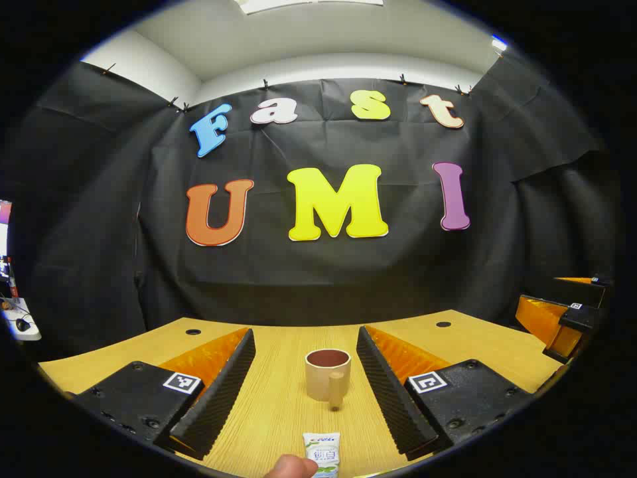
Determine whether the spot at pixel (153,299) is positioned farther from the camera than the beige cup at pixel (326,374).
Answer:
Yes.
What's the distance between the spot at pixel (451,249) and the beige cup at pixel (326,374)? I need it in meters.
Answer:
0.665m.
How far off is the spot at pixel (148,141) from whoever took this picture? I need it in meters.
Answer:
0.624m.
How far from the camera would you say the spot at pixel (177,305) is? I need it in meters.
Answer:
0.642m.
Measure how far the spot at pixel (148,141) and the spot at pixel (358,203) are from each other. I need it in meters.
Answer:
0.967m.
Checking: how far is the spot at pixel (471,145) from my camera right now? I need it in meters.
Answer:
0.687m.
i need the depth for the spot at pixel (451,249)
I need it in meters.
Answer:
0.674m.
